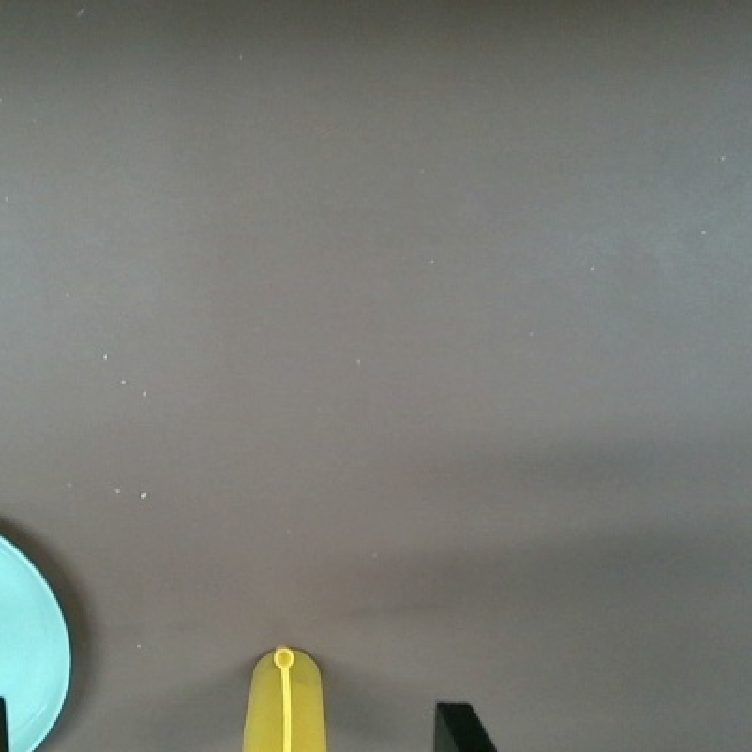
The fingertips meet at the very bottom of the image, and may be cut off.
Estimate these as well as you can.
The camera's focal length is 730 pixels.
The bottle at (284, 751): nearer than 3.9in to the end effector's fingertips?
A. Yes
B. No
B.
